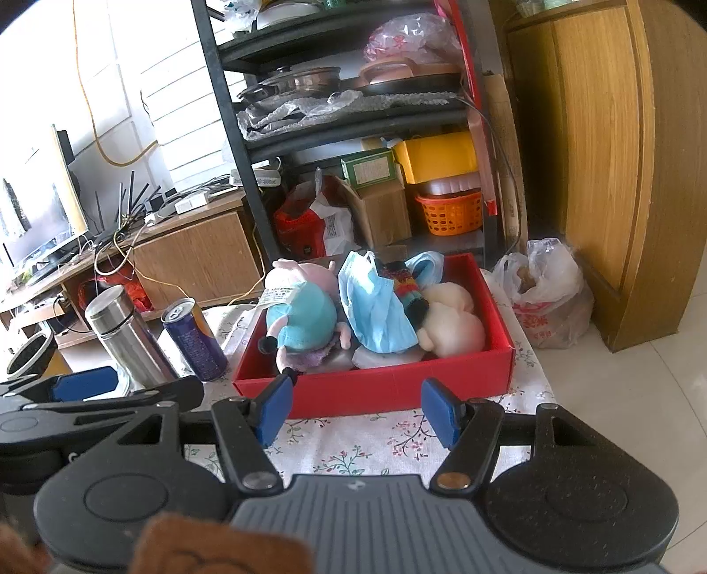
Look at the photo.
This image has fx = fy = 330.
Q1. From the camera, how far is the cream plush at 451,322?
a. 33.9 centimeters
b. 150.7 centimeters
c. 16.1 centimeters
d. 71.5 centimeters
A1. a

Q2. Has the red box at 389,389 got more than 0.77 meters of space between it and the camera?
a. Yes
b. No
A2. b

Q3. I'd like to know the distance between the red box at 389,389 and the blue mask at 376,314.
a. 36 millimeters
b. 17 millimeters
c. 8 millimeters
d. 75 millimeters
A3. d

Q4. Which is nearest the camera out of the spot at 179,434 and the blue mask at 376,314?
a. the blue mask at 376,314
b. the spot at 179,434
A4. b

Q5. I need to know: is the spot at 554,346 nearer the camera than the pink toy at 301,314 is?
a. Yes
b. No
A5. b

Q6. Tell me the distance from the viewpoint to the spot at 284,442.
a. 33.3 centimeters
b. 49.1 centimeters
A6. a

